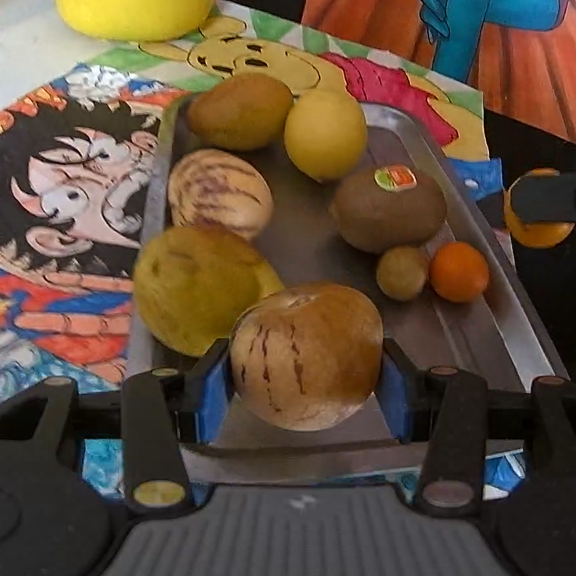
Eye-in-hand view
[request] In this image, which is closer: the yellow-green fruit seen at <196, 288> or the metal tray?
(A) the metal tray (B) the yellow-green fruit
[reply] (B)
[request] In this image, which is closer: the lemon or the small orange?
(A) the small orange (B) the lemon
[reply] (A)
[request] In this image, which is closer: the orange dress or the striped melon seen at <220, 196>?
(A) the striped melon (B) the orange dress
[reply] (A)
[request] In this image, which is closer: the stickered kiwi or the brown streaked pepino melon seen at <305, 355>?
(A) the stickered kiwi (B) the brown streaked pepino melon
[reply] (B)
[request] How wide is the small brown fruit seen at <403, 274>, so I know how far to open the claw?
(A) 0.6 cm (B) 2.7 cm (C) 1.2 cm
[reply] (B)
